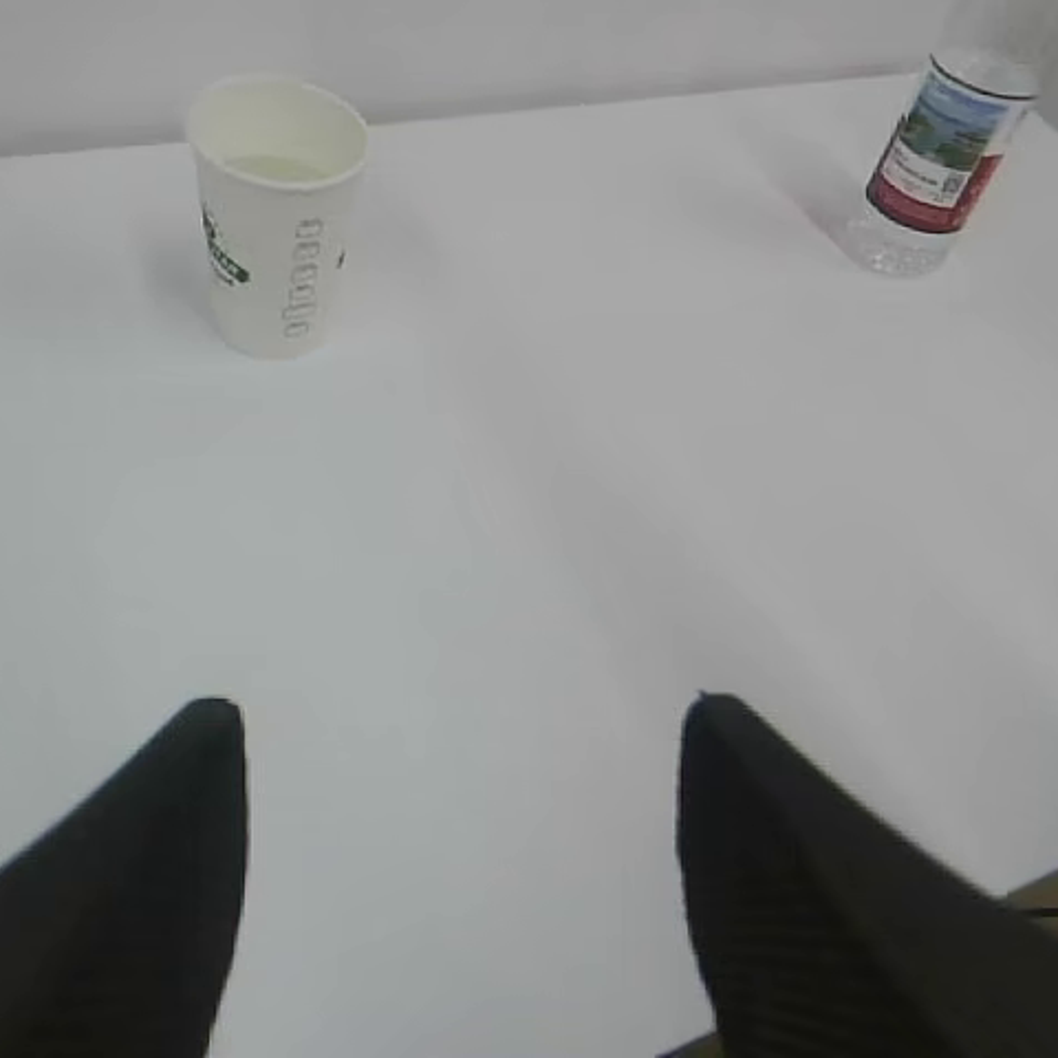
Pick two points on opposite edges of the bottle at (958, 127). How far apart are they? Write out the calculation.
Physical span: about 5.8 cm
Endpoints: (911, 104), (1004, 150)
Span in pixels = sqrt((1004 - 911)^2 + (150 - 104)^2) = 104 px
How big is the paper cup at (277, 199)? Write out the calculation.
Physical span: about 13.5 cm
Endpoints: (277, 78), (277, 358)
Span in pixels = 358 - 78 = 280 px
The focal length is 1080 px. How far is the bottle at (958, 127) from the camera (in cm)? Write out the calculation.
Distance from the camera = focal length * physical span / span in pixels = 1080 * 5.8 / 104 = 60.2 cm
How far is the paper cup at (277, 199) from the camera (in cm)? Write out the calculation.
Distance from the camera = focal length * physical span / span in pixels = 1080 * 13.5 / 280 = 52.1 cm
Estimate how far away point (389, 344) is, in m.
0.585
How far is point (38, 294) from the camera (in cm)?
57.7
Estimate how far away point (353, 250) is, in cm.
63.7
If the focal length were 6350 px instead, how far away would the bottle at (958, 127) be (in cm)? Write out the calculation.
Distance from the camera = focal length * physical span / span in pixels = 6350 * 5.8 / 104 = 354.1 cm
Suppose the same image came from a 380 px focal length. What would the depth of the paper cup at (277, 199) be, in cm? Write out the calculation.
Distance from the camera = focal length * physical span / span in pixels = 380 * 13.5 / 280 = 18.3 cm
